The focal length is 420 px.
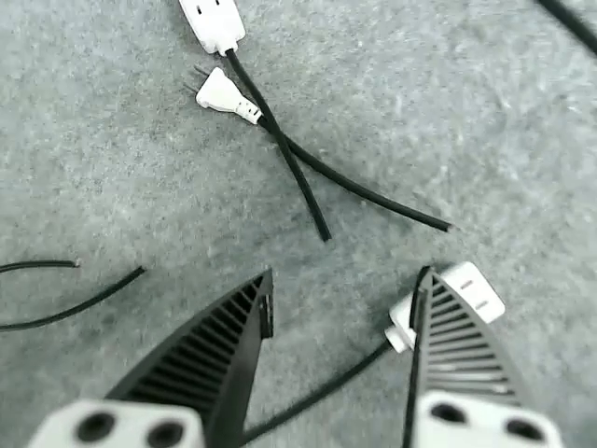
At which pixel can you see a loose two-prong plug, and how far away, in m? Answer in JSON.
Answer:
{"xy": [220, 91], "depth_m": 0.249}

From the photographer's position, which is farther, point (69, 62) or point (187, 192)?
point (69, 62)

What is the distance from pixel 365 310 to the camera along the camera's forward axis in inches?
8.99

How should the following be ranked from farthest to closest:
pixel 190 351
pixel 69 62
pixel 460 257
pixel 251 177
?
pixel 69 62
pixel 251 177
pixel 460 257
pixel 190 351

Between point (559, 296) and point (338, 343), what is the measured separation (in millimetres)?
116

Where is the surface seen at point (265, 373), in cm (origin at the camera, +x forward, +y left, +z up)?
(23.1, 1.8, -8.1)

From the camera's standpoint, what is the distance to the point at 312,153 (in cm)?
24.6

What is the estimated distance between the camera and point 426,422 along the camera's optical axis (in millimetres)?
72

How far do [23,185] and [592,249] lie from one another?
0.33 m

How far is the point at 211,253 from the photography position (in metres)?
0.24

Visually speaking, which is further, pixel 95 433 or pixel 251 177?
pixel 251 177

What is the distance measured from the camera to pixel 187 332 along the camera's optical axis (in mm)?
103

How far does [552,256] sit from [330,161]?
0.13 metres

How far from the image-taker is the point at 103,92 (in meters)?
0.27

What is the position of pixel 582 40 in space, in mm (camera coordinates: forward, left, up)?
(233, -158, 102)

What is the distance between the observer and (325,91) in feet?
0.82

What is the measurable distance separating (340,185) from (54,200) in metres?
0.18

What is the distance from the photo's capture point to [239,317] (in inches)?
4.47
